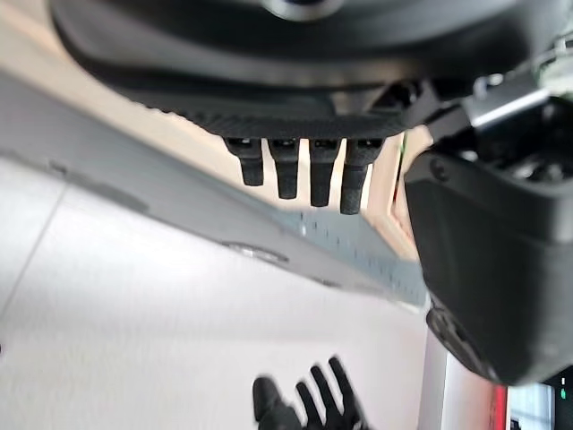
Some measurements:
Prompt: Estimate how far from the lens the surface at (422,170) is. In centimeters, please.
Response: Approximately 7.1 cm

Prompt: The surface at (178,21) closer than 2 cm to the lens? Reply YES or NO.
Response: NO

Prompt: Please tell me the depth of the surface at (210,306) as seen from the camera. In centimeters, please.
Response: Approximately 79.0 cm

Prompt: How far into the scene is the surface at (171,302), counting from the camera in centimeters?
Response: Approximately 69.6 cm

